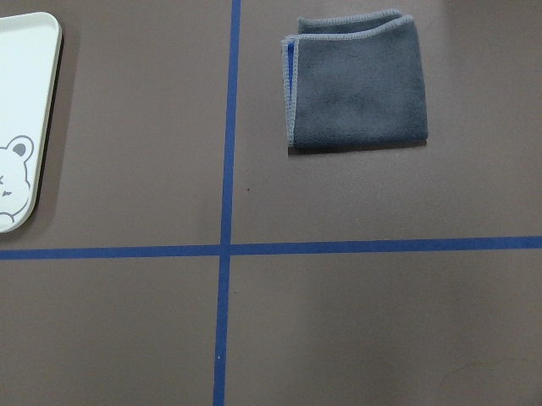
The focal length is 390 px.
Query: How far off is pixel [113, 77] from whoever took this picture? Tell me briefly.
Result: 432 mm from the camera.
Query: Pixel [520, 392] — depth? Tell me briefly.
Result: 290 mm, roughly.
Query: Along the viewing direction, how far away is pixel [212, 288]? Answer in a sentence.
Result: I'd estimate 353 mm.
